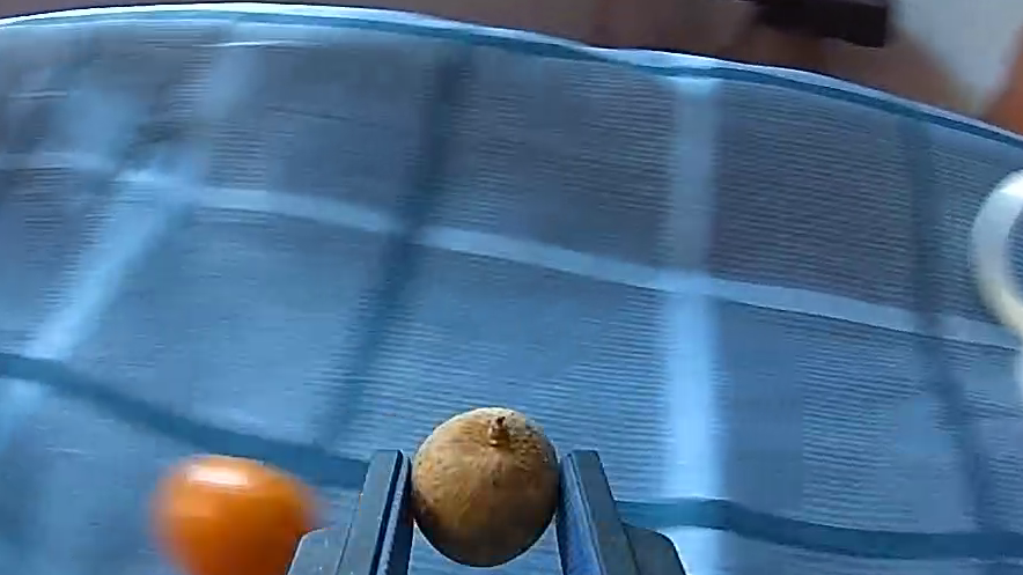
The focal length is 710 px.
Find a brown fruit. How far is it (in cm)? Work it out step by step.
Position in the image: (485, 474)
Edges: (485, 408), (485, 566)
Apparent span = 566 - 408 = 158 px
Real span ≈ 2.5 cm
Depth = focal length * real span / apparent span = 710 * 2.5 / 158 = 11.2 cm
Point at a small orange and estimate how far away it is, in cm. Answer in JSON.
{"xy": [228, 516], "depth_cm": 14.2}
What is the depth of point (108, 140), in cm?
29.2
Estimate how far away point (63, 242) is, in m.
0.25
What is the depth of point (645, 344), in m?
0.23
